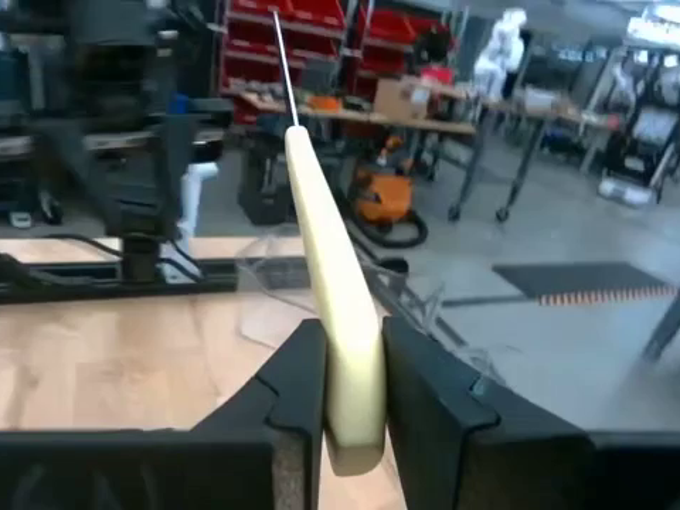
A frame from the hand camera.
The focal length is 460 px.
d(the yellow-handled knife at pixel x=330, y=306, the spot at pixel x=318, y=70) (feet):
14
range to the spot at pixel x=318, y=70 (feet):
13
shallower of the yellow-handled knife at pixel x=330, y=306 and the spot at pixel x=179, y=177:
yellow-handled knife at pixel x=330, y=306
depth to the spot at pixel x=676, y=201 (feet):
18
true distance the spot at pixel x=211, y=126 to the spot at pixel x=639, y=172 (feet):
20
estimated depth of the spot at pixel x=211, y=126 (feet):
1
